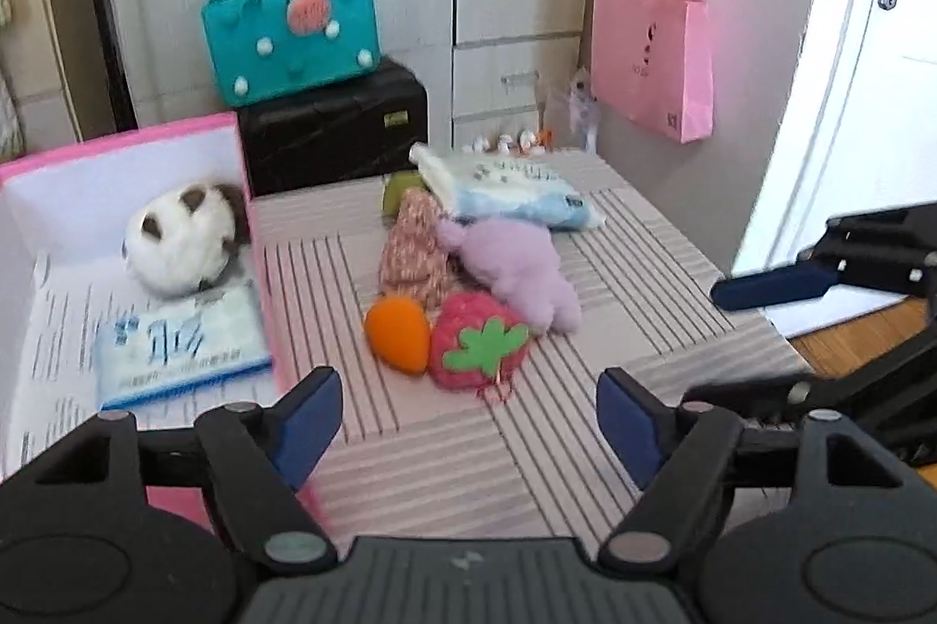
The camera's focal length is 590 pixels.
[request] what is distance of the panda plush near (179, 241) to the camera
I need it in mm. A rough figure will do. Leave out the unit.
[reply] 359
[request] How wide does the orange egg-shaped sponge measure? I need it in mm. A rough figure will do. Leave out the unit.
[reply] 40
